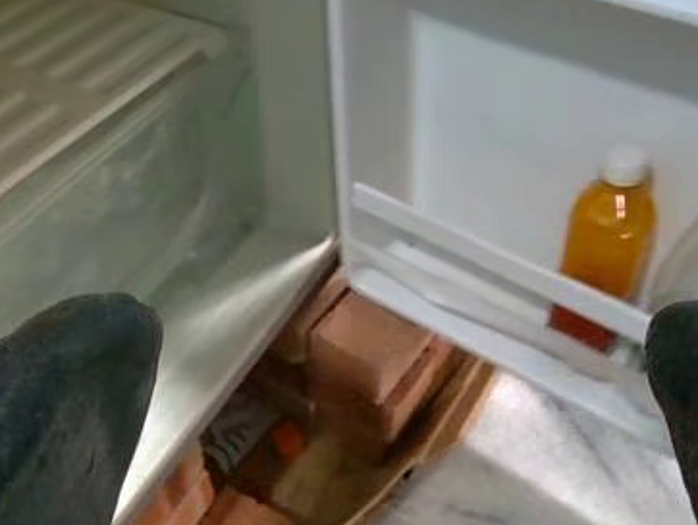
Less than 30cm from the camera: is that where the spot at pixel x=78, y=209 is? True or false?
False
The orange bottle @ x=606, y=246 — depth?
52.0cm
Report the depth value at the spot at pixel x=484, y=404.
96.4cm
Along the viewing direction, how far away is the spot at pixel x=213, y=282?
80.6cm
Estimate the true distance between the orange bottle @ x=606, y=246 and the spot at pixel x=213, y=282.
42.2cm
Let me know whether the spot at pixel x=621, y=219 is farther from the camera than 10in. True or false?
True
